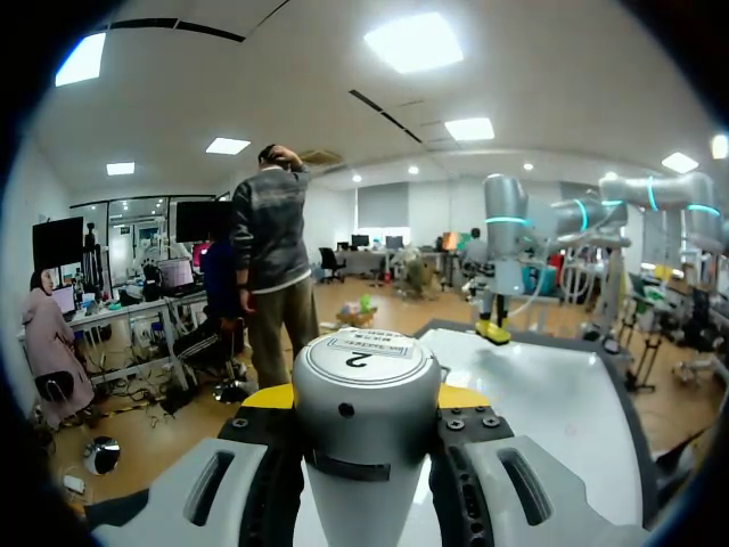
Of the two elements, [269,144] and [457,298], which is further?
[457,298]

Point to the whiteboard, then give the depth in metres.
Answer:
(547,399), 0.358 metres

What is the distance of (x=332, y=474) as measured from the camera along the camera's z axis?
0.220 feet

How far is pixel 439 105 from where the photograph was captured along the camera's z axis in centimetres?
212.5

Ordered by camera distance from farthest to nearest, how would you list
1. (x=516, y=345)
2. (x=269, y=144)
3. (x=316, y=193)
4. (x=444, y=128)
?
(x=316, y=193) > (x=269, y=144) > (x=444, y=128) > (x=516, y=345)

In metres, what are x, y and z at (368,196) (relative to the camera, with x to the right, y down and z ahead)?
(-0.048, -2.124, 5.720)

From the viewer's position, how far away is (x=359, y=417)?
0.200ft

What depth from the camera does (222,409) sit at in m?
1.272

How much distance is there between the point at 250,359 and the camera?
2038 mm

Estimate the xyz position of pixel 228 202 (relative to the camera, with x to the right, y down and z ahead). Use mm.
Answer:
(-1271, -717, 1807)

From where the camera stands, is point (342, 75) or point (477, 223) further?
point (477, 223)

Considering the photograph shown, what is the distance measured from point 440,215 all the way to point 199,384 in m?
5.072

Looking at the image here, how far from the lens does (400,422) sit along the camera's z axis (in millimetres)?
63

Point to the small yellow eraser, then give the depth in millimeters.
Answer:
(492, 331), 558 millimeters

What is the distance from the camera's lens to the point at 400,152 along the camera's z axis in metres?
3.792

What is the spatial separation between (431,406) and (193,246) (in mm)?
2348

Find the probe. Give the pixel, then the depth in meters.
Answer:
[367,462], 0.063 meters

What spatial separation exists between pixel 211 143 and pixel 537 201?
388.8 cm

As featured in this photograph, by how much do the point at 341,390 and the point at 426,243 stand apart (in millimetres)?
5369

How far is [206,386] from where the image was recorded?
58.26 inches
